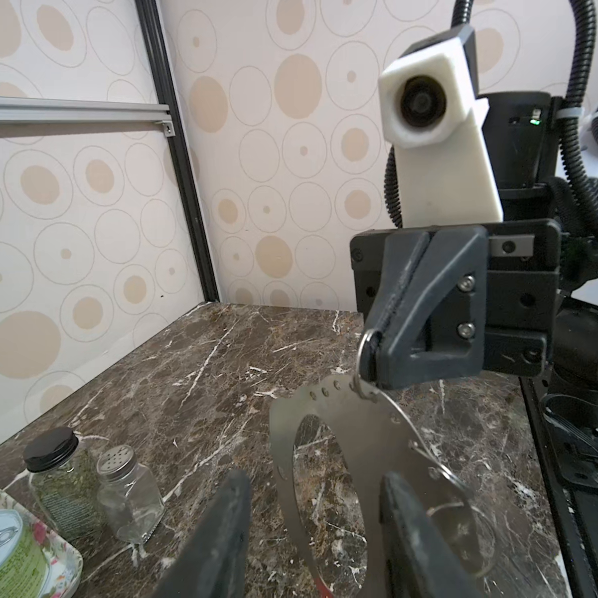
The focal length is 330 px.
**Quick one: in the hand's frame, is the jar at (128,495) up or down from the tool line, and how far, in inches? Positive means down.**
8

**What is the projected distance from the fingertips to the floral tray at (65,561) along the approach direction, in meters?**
0.13

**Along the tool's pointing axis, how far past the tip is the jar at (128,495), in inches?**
6

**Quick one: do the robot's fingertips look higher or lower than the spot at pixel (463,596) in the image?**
Higher

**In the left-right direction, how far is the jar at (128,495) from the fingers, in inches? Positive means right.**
-7

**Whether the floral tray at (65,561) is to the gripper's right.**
No

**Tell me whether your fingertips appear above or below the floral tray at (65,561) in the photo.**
Above

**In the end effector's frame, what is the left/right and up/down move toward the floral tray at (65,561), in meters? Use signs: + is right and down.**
(-0.24, 0.27)

